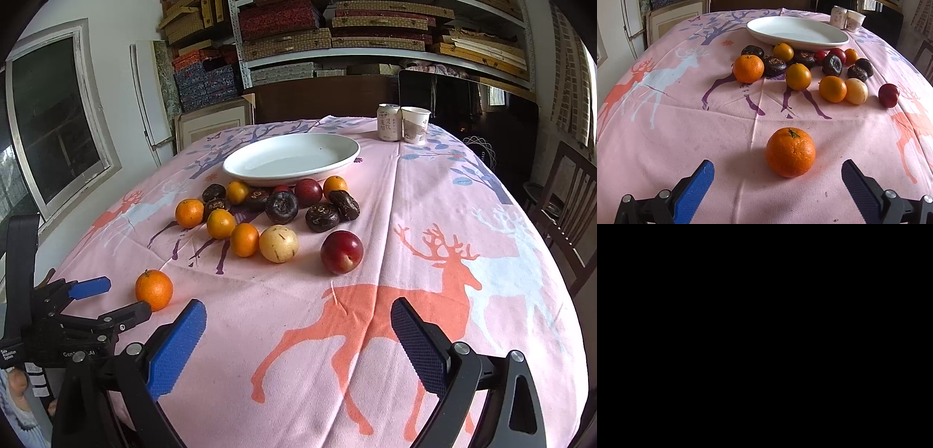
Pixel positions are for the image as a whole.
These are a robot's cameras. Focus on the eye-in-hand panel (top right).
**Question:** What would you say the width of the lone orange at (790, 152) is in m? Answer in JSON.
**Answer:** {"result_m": 0.044}

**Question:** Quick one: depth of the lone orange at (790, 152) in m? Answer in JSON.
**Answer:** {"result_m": 0.121}

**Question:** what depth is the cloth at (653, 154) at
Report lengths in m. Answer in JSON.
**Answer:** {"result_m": 0.137}

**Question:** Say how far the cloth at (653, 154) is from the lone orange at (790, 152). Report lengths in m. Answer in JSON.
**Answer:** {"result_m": 0.159}

